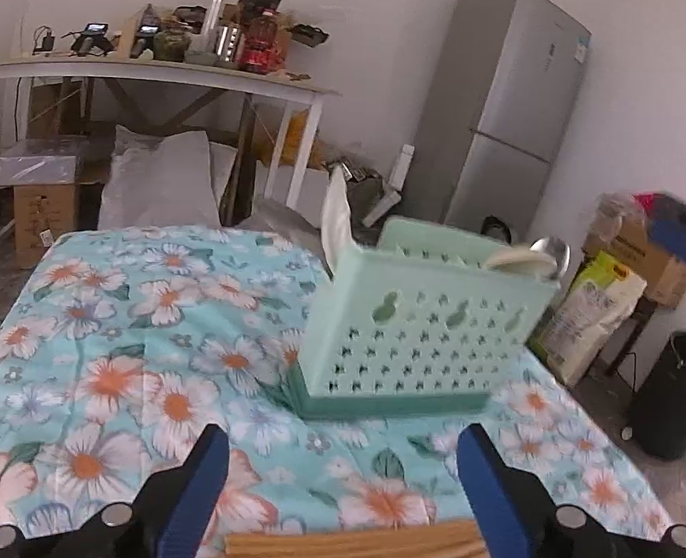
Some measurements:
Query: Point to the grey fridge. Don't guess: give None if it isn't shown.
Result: column 509, row 117
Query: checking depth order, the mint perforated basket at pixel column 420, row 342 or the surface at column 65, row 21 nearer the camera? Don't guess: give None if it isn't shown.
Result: mint perforated basket at pixel column 420, row 342
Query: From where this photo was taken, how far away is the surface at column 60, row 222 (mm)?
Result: 1137
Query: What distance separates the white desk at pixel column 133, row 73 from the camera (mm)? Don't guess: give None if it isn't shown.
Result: 906
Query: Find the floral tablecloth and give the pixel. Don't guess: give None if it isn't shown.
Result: column 120, row 390
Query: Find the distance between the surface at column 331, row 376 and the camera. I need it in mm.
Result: 278
